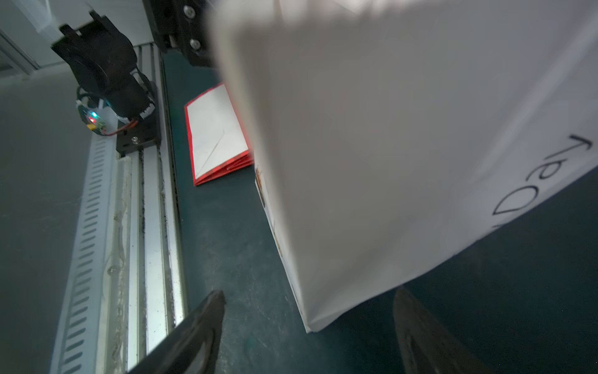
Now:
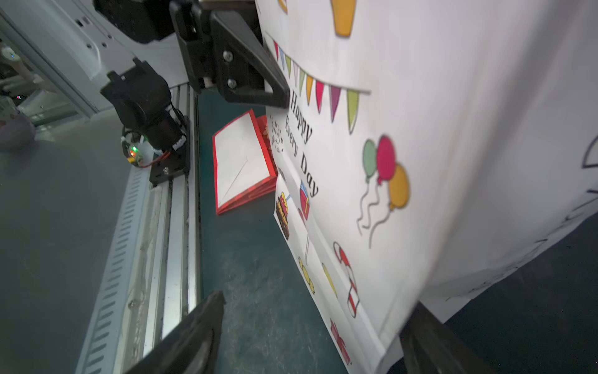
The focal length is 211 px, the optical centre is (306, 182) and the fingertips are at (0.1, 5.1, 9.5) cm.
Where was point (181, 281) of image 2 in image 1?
[161, 248]
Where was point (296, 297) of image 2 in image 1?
[274, 257]
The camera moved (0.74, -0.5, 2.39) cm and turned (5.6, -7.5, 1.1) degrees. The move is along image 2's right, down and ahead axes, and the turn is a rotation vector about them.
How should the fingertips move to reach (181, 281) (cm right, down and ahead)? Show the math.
Match in image 1: (161, 248)
Lens distortion: small
Without the rotation = (161, 248) rotated by (-5.6, 7.5, -1.1) degrees = (196, 268)
Shift in x = 196 - 181 = 15 px
Pixels from centre = 196 - 306 = -110 px
Depth = (focal length · move right - pixels from centre · move ahead) / shift = (211 · 0.74 - (-110) · 2.39) / 15 = (156.14 - (-262.9)) / 15 = 419.04 / 15 = 27.9 cm
Right of the camera ≈ -16.7 cm
Down from the camera ≈ 12.4 cm
From the fingertips = (right, down, depth) - fingertips = (-16.7, 12.4, 27.9) - (0.1, 5.1, 9.5) = (-16.8, 7.3, 18.4) cm
Between the fingers? no
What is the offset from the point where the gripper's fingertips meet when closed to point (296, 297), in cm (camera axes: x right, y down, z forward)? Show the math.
Match in image 1: (274, 257)
Lens distortion: small, but non-square pixels can throw off triangulation
Depth by eye ≈ 24.5 cm
Right of the camera ≈ -1.2 cm
Down from the camera ≈ 12.5 cm
From the fingertips = (right, down, depth) - fingertips = (-1.2, 12.5, 24.5) - (0.1, 5.1, 9.5) = (-1.3, 7.4, 15.0) cm
Between the fingers? no
